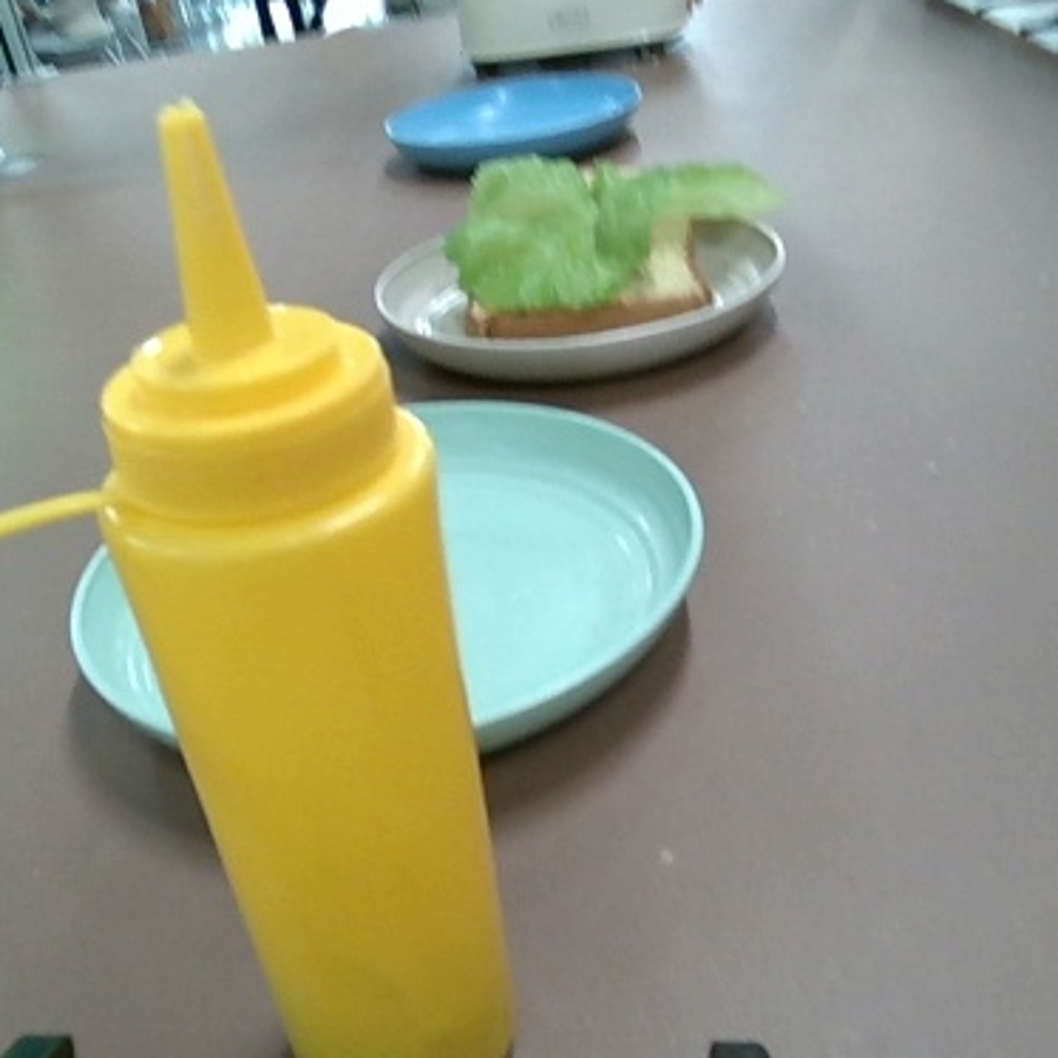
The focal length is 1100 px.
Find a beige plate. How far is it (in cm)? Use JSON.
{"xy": [753, 273], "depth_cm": 52.9}
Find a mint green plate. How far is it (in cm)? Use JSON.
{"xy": [568, 551], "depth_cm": 36.3}
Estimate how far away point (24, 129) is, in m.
1.209
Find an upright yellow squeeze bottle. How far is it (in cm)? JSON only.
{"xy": [313, 724], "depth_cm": 14.9}
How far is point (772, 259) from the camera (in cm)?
52.0
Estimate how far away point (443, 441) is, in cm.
41.8
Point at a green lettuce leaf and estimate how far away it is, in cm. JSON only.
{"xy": [574, 228], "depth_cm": 53.3}
